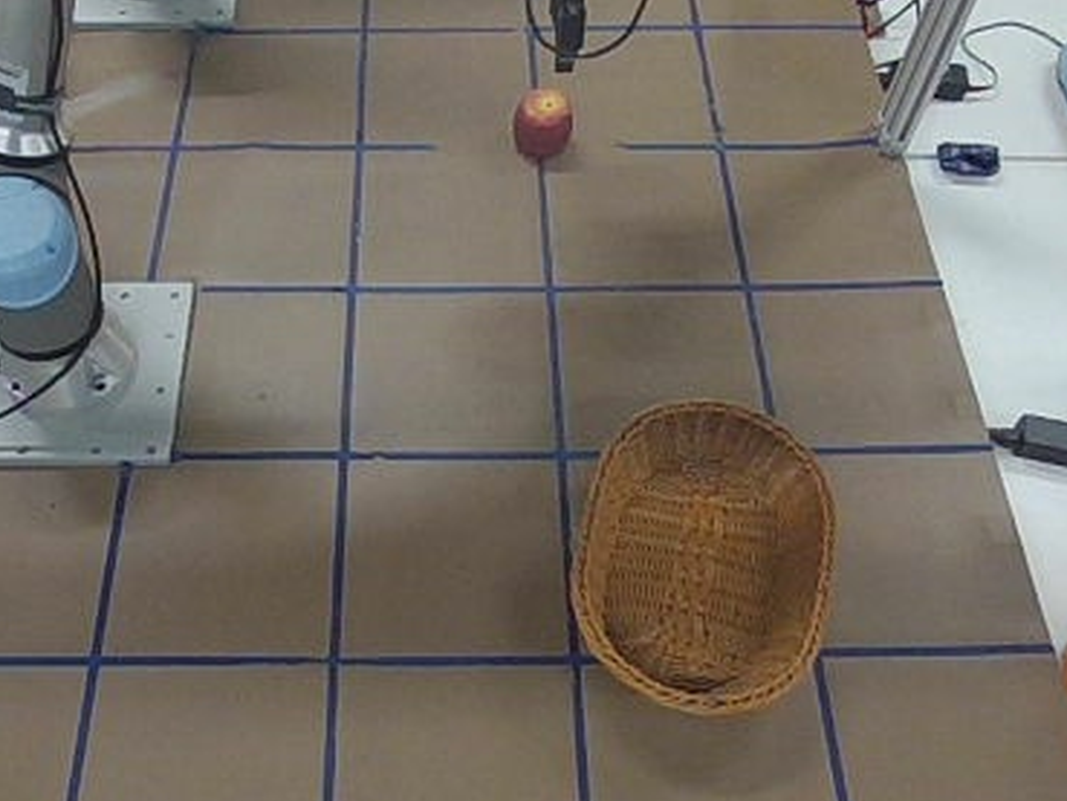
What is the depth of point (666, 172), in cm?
139.7
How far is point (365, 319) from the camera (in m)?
1.274
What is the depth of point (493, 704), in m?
1.039
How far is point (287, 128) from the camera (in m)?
1.440
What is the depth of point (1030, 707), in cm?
103.1
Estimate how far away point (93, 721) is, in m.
1.032
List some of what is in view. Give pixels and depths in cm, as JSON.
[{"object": "black power adapter", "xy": [1042, 440], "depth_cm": 125.3}]
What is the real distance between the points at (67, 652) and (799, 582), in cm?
72.7
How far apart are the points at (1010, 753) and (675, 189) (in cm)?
78.0
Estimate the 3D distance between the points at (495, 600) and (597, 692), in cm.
13.9
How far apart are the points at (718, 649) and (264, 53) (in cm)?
105.0
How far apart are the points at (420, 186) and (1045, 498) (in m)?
0.848
